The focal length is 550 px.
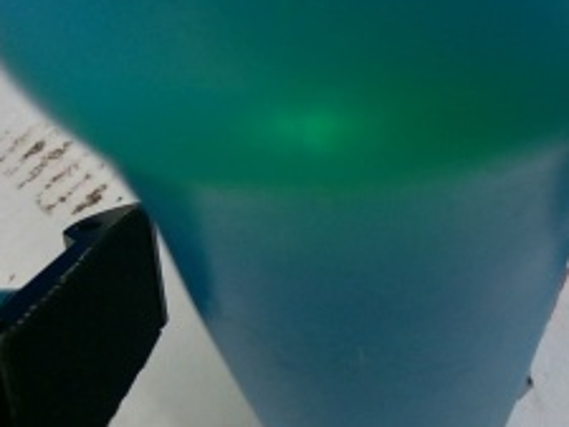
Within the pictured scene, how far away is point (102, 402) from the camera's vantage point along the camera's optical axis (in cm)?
8.4

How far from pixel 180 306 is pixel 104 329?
113mm

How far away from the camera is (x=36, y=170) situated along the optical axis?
249mm

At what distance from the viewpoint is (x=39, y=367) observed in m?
0.070

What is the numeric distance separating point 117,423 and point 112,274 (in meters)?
0.107

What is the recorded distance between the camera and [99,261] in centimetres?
8.6

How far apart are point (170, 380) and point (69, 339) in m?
0.112

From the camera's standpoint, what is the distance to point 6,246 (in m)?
0.228

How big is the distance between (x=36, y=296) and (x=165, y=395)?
0.384 feet

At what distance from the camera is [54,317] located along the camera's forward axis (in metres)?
0.074

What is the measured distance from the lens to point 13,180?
24.8 cm

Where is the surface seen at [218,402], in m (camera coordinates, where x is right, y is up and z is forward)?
(-0.020, -0.058, 0.176)

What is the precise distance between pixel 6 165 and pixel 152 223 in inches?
6.88

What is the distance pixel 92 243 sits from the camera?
0.284 feet

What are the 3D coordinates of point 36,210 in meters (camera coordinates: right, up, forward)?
(-0.099, 0.001, 0.236)

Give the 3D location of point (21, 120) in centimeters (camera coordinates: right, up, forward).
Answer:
(-12.2, 4.4, 27.1)

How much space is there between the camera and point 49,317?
0.073m
